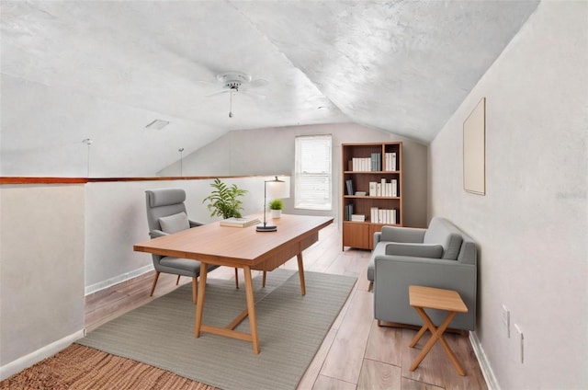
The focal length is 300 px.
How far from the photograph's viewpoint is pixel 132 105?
4938 millimetres

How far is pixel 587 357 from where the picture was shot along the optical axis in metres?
0.87

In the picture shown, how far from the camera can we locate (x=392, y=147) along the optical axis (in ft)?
17.1

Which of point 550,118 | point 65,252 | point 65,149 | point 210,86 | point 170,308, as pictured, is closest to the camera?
point 550,118

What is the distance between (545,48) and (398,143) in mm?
3875

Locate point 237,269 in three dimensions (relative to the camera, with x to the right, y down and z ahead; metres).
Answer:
(-0.66, 0.88, 3.53)

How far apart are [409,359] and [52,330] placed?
247 centimetres

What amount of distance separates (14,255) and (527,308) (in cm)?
281

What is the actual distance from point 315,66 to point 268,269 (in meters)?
1.79

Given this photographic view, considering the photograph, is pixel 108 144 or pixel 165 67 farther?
pixel 108 144

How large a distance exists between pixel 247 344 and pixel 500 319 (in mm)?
1619

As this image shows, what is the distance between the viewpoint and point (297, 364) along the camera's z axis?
1.97 meters

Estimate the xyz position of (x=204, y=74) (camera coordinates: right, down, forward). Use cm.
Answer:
(-108, -146, 363)

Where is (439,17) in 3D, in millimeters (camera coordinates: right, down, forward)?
(629, -768, 1300)

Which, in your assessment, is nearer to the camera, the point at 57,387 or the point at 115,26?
the point at 57,387

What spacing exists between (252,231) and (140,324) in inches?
46.4

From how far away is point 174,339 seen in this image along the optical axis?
225 cm

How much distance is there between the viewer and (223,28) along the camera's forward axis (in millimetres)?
2535

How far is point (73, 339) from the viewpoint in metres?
2.23

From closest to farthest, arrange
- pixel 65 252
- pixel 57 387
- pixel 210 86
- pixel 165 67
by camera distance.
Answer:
1. pixel 57 387
2. pixel 65 252
3. pixel 165 67
4. pixel 210 86

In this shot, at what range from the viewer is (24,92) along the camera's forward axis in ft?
12.5

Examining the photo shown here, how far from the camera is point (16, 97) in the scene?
3.82 meters

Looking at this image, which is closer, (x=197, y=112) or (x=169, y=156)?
(x=197, y=112)
